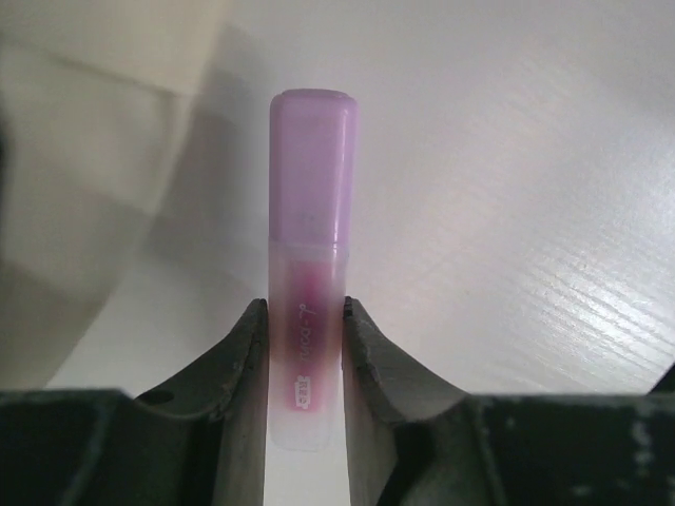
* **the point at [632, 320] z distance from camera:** 195 mm
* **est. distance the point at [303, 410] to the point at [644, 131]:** 156 mm
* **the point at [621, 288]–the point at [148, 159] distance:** 188 mm
